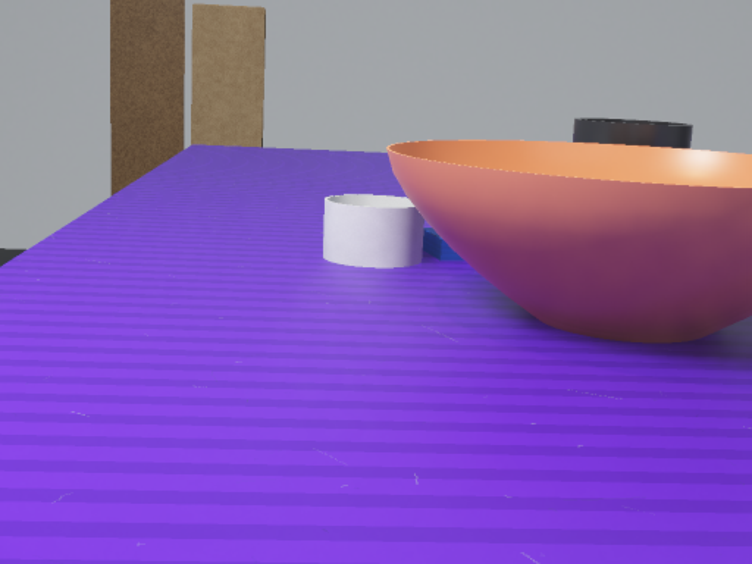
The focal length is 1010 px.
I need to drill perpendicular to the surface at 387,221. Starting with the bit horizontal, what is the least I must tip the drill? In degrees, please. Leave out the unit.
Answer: 0
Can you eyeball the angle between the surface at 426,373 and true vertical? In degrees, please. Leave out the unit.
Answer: 90
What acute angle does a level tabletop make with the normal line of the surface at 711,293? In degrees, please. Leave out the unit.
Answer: 49
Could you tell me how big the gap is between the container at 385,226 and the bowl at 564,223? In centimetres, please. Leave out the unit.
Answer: 5.5
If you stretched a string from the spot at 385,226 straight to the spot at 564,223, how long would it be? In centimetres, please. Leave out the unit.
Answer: 23.9
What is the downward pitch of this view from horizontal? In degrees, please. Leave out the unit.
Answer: 12
